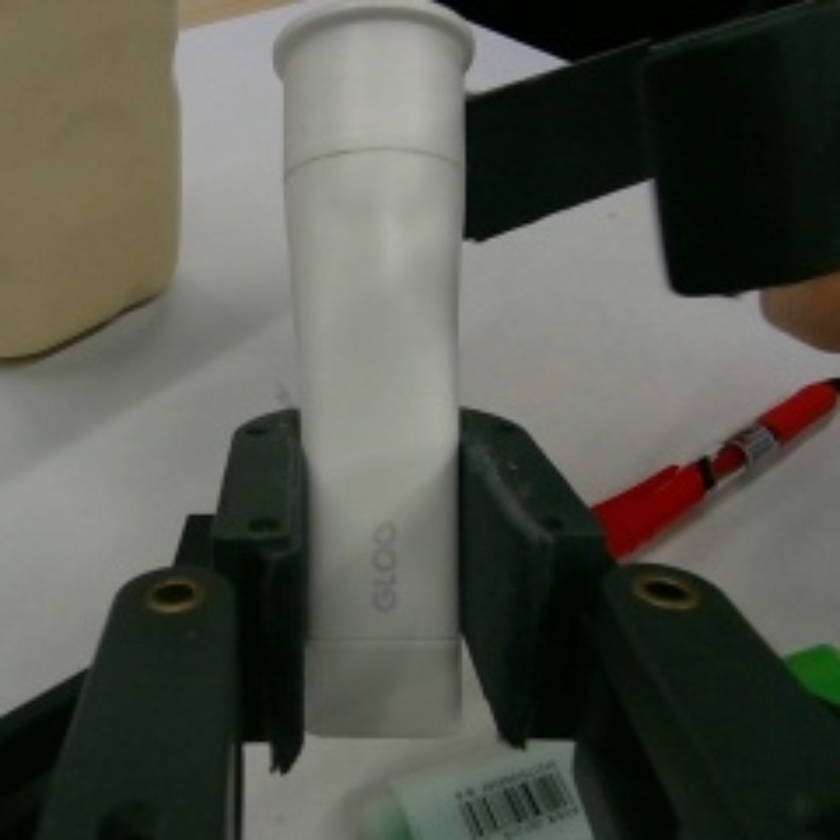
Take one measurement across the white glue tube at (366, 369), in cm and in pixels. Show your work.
True span ≈ 1.7 cm
Edge pixels: (299, 369), (456, 369)
Span in pixels = 456 − 299 = 157 px
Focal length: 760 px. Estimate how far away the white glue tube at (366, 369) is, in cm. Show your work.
Distance from the camera = focal length × true span ÷ span in pixels = 760 × 1.7 ÷ 157 = 8.2 cm
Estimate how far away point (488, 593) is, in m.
0.07
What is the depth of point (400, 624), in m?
0.08
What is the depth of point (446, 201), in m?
0.08
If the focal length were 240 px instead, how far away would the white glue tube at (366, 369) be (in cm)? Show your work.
Distance from the camera = focal length × true span ÷ span in pixels = 240 × 1.7 ÷ 157 = 2.6 cm
